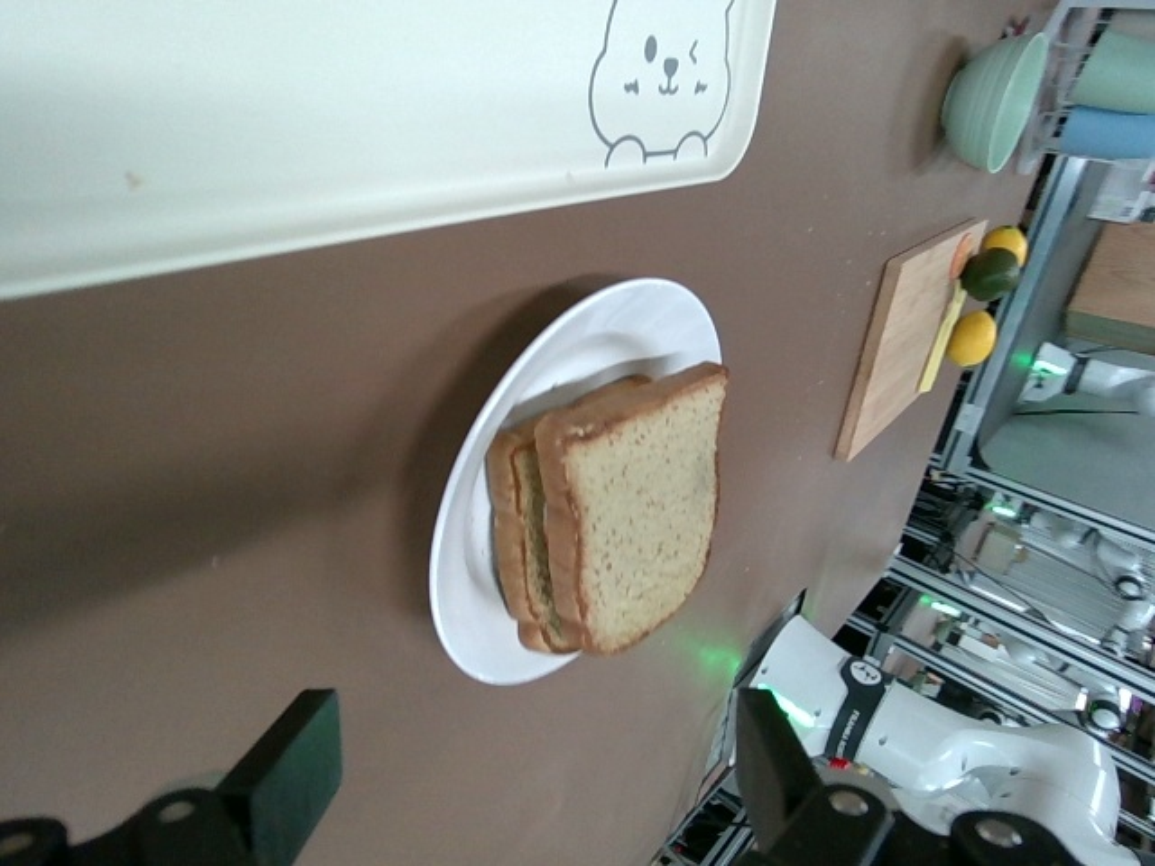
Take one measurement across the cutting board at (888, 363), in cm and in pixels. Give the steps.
Actual span ≈ 27.2 cm
Edges: (850, 459), (940, 235)
Span in the image = √((940 − 850)² + (459 − 235)²) = 241 px
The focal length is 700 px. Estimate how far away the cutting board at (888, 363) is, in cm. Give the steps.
Distance from the camera = focal length × actual span / span in the image = 700 × 27.2 / 241 = 79.0 cm
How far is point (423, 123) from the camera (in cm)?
24.2
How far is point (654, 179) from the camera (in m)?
0.353
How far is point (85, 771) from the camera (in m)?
0.234
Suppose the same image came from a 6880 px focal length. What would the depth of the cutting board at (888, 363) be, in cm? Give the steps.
Distance from the camera = focal length × actual span / span in the image = 6880 × 27.2 / 241 = 776.5 cm
